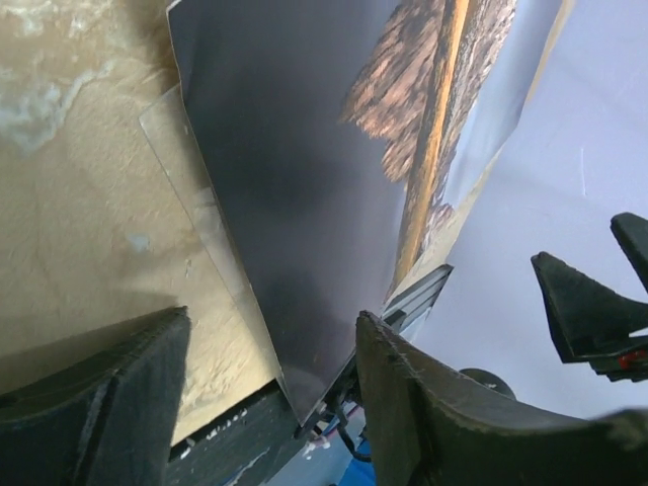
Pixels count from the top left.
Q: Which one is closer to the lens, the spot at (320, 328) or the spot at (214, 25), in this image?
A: The spot at (214, 25) is closer to the camera.
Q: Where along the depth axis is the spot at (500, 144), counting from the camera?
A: Roughly 21 in.
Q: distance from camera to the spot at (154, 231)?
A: Close to 5 in.
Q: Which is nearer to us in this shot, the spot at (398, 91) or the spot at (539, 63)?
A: The spot at (398, 91), it seems.
